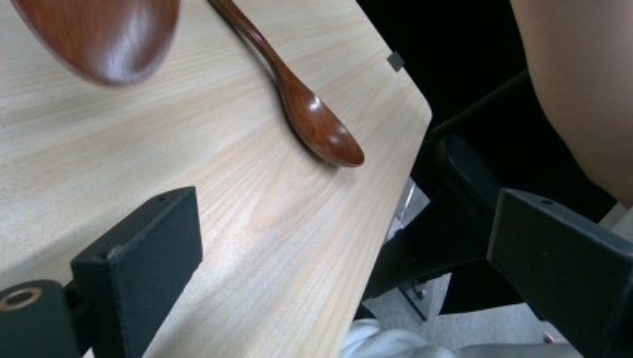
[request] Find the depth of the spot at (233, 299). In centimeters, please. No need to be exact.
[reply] 12 centimeters
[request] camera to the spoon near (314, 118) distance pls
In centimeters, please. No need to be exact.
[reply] 20 centimeters
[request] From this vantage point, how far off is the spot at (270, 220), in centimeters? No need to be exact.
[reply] 15 centimeters
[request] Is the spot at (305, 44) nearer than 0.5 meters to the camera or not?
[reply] yes
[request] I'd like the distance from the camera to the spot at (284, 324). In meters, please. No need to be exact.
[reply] 0.13 meters
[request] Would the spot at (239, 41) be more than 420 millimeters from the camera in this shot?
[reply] no
